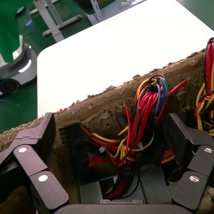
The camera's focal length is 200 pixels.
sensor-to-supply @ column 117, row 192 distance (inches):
9.5
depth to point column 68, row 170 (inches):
9.3
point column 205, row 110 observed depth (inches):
6.5
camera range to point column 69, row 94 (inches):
25.4
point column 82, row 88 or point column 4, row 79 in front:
point column 82, row 88
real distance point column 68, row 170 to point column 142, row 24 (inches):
25.9
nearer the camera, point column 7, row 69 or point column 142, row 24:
point column 142, row 24
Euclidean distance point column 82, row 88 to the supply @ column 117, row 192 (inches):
17.3
